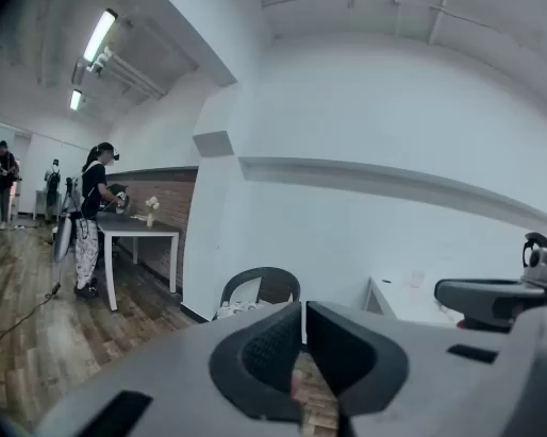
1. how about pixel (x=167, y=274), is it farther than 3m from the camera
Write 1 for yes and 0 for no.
0
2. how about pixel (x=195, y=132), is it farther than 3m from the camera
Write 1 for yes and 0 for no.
0
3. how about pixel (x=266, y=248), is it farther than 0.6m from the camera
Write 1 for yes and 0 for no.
1
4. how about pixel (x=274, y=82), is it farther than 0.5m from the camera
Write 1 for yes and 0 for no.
1
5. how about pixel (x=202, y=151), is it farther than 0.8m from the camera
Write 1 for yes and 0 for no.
1
